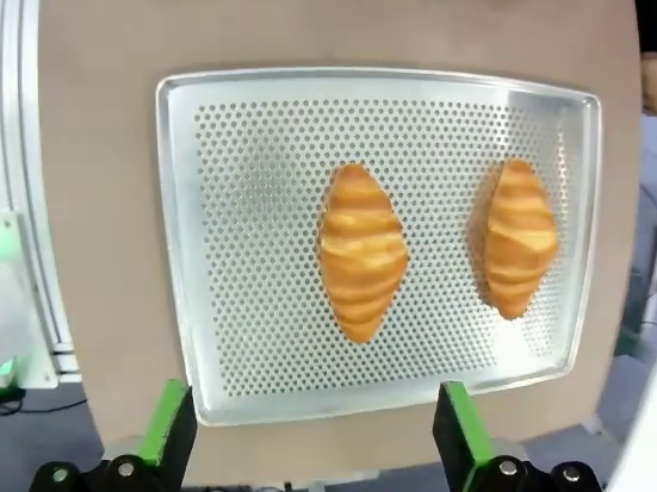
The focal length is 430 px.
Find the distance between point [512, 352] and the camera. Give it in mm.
About 416mm
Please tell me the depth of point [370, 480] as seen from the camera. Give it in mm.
About 1545mm
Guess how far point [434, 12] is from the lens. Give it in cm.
About 32.3cm
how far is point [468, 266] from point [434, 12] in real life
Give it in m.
About 0.228m
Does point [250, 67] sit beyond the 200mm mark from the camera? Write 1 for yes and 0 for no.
1
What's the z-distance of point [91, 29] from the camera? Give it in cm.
About 28.4cm
